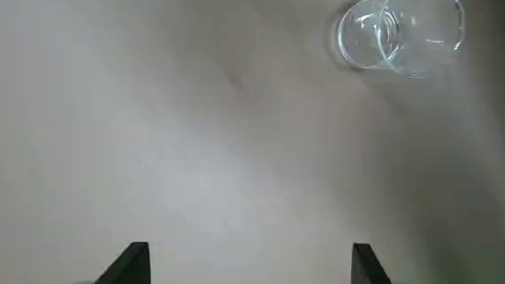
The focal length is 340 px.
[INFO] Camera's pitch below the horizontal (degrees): 74
